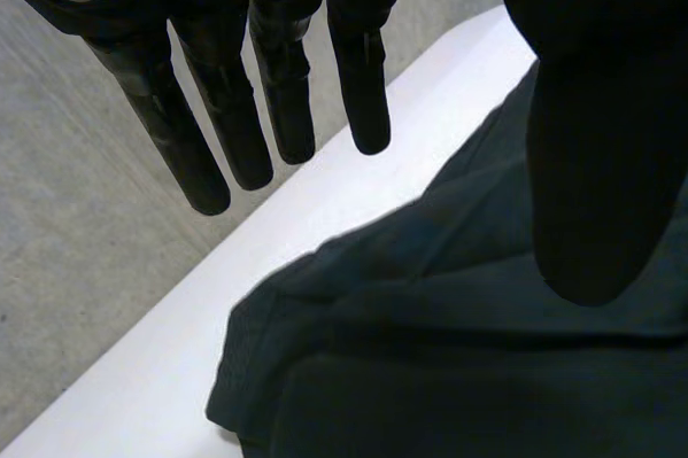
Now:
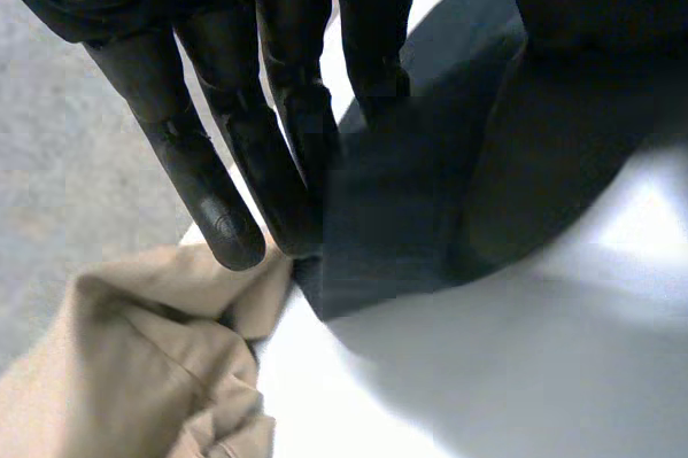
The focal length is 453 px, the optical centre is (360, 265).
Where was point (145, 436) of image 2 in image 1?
out of view
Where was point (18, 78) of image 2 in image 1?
out of view
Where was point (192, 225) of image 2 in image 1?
[81, 376]
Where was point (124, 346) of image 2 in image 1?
out of view
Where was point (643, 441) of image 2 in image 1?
out of view
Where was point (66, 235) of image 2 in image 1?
out of view
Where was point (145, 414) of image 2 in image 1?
out of view
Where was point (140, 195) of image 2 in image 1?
[22, 335]
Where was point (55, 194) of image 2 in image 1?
out of view
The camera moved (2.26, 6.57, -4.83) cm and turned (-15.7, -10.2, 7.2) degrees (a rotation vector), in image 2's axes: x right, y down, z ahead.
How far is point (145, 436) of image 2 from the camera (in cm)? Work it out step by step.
Same point in image 1: out of view, so can't triangulate
Estimated depth ~ 21.2 cm
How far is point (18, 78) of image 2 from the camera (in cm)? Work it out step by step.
Same point in image 1: out of view, so can't triangulate
Estimated depth ~ 50.3 cm
